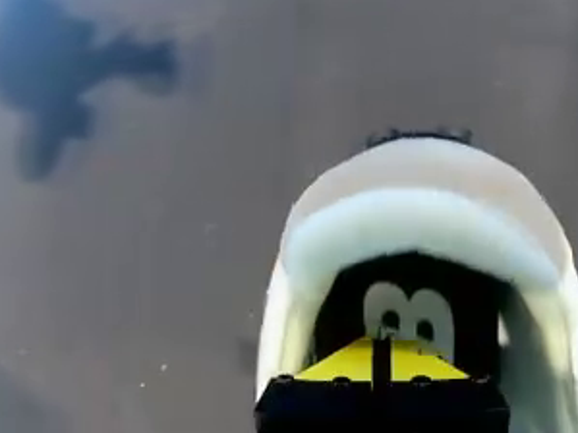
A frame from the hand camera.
[INFO] measured depth of the point at (254,74) (meters): 0.20
[INFO] the point at (292,138) depth value (meters): 0.19
[INFO] the point at (107,51)/the point at (155,335) closer to camera: point at (155,335)
[INFO] depth to the point at (256,244) (meters): 0.19
[INFO] camera-to-point at (287,43) distance (meters): 0.20
[INFO] 3D dist the point at (254,74) to the point at (292,138) (meters): 0.04
